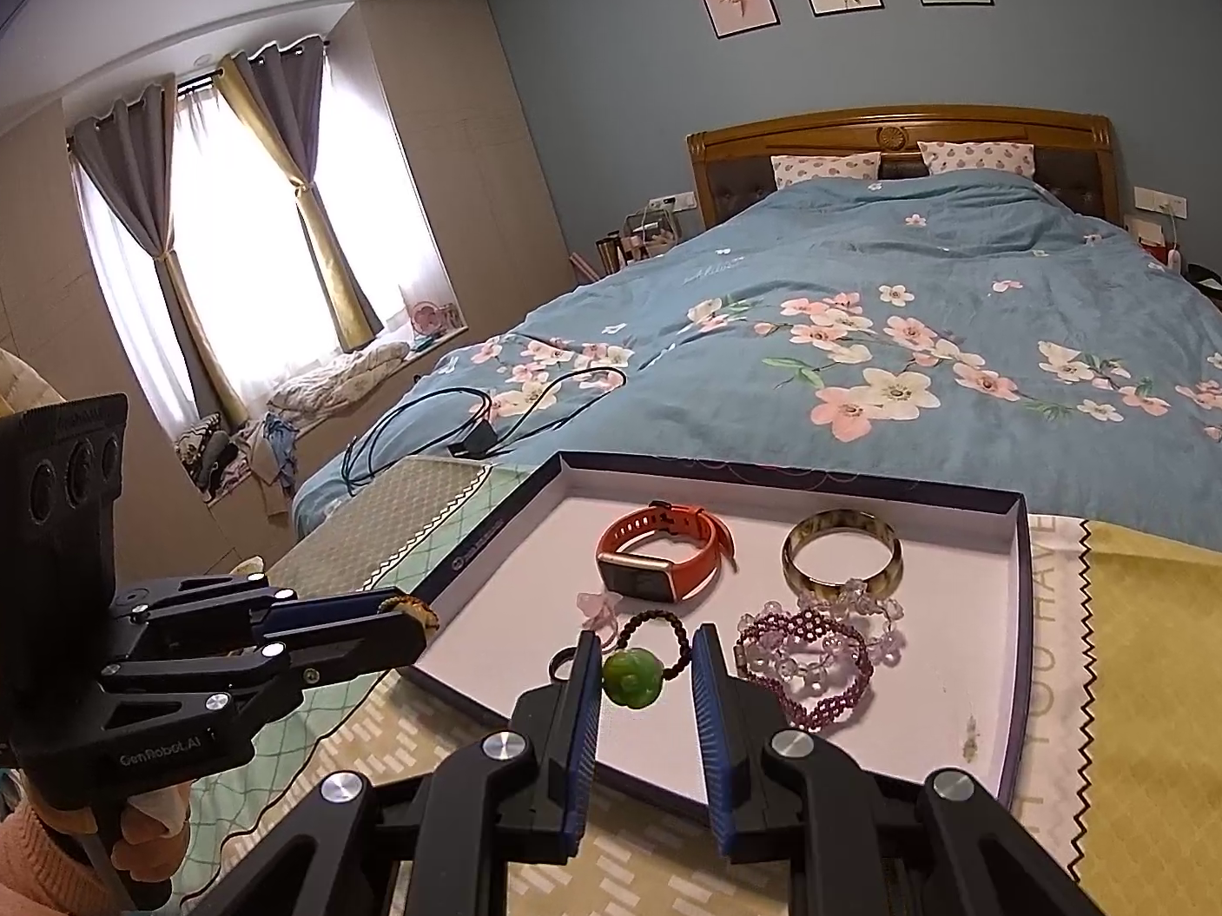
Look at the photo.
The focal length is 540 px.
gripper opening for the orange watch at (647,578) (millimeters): 71
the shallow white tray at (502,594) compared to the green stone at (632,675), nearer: green stone
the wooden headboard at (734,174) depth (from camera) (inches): 76.9
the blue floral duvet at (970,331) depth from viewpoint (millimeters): 652
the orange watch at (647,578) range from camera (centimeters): 26.6
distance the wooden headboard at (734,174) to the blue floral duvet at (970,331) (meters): 1.777
